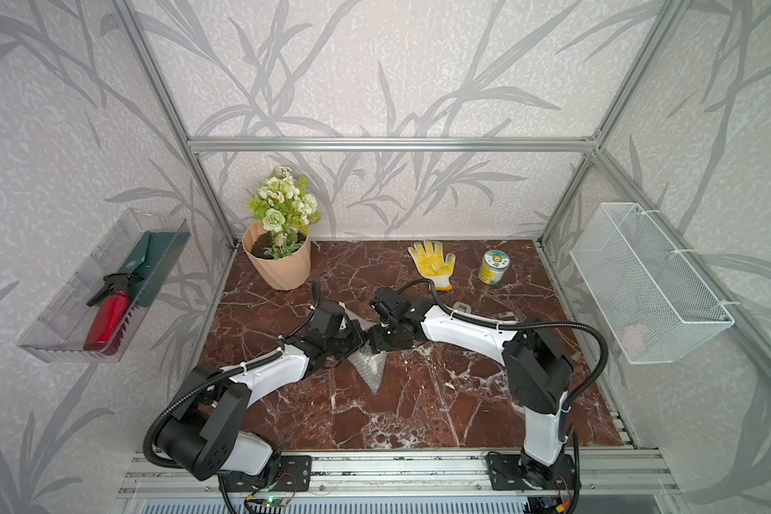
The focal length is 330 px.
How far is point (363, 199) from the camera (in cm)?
114.3
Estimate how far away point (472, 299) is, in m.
1.067
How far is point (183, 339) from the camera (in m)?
0.986
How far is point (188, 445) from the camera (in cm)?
42.9
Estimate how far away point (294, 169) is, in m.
1.029
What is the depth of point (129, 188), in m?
0.768
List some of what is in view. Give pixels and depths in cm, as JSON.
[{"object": "beige ribbed flower pot", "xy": [289, 273], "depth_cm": 98.3}, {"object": "green white artificial flowers", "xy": [282, 201], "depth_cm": 91.7}, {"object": "red spray bottle", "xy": [103, 334], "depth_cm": 57.3}, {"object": "dark green trowel", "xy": [149, 259], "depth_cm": 74.6}, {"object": "aluminium base rail", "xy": [140, 474], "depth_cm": 76.4}, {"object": "aluminium cage frame", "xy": [197, 146], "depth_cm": 94.9}]
